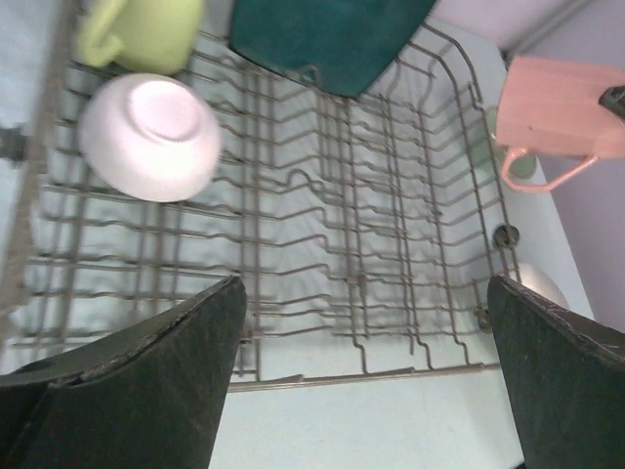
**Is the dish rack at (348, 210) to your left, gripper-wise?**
Yes

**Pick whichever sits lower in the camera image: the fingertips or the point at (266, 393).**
The point at (266, 393)

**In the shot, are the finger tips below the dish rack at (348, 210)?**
Yes

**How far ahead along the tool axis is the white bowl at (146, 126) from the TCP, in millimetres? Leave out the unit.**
184

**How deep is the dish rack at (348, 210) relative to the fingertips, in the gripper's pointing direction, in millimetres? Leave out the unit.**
247

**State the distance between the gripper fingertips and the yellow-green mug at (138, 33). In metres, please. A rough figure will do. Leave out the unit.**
0.33

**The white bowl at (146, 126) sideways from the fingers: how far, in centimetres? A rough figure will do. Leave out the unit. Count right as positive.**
-17

